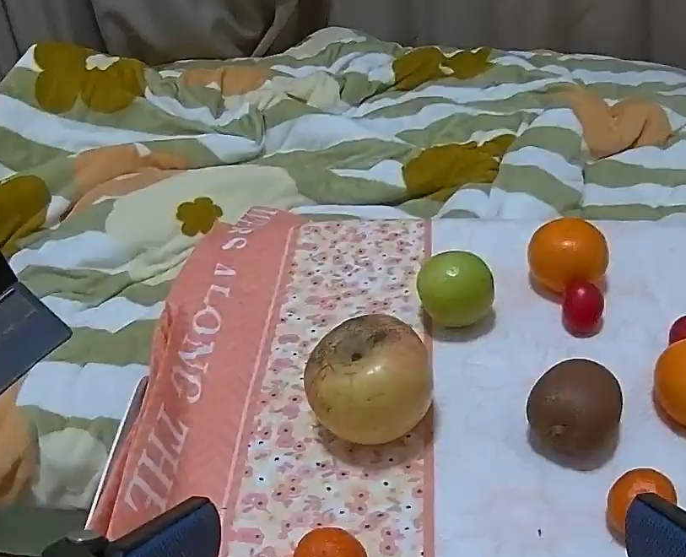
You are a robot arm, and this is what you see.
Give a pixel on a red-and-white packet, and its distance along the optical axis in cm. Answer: I can't spot any red-and-white packet.
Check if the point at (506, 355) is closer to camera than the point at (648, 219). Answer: Yep
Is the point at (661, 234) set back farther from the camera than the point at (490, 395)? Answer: Yep
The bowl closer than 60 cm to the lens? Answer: This image doesn't seem to have a bowl in it.
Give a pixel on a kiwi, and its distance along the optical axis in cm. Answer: (573, 410), 31.4 cm
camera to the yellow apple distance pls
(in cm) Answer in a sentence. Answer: It's 32.0 cm away.
